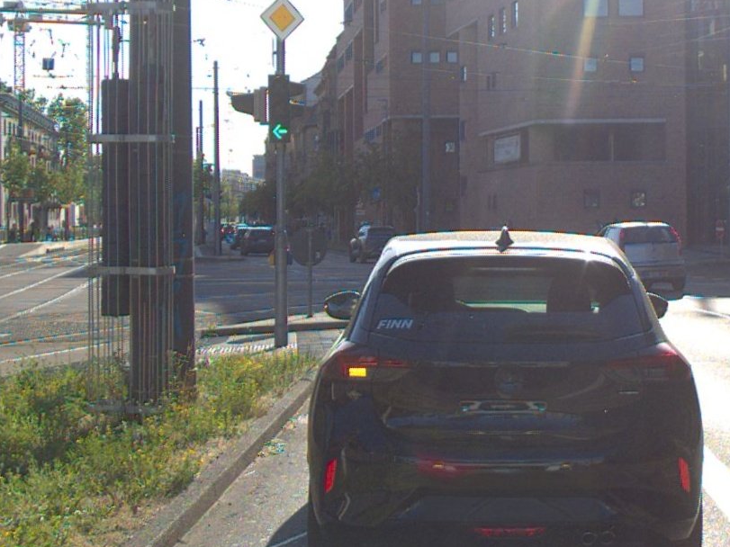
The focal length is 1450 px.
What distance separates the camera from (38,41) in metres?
40.7

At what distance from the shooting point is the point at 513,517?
564 centimetres

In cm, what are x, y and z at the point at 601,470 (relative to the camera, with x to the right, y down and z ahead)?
(95, 76, 582)

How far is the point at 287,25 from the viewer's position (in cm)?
1827

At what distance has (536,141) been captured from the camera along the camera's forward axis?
7563 centimetres

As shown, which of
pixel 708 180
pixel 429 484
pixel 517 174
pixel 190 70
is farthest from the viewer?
pixel 517 174

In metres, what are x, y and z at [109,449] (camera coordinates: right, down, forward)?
(-1.50, 0.99, 8.92)

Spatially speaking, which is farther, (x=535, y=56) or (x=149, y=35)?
(x=535, y=56)

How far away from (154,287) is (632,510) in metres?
5.49

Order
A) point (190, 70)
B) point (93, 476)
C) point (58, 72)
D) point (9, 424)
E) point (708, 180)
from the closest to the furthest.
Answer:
point (93, 476), point (9, 424), point (190, 70), point (58, 72), point (708, 180)

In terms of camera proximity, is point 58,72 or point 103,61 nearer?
point 103,61

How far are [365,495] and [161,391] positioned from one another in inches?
204

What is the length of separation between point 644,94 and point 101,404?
6523cm

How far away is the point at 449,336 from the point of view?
5844mm

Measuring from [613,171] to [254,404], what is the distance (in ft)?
211

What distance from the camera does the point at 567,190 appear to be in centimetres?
7400

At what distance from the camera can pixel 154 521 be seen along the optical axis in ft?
23.3

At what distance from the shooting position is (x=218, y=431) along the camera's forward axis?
9.78m

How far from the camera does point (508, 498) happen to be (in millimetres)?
5677

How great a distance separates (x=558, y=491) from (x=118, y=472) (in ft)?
11.4

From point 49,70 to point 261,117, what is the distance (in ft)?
74.9

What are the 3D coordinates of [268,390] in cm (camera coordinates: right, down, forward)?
(-78, 92, 1226)

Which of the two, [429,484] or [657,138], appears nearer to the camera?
[429,484]
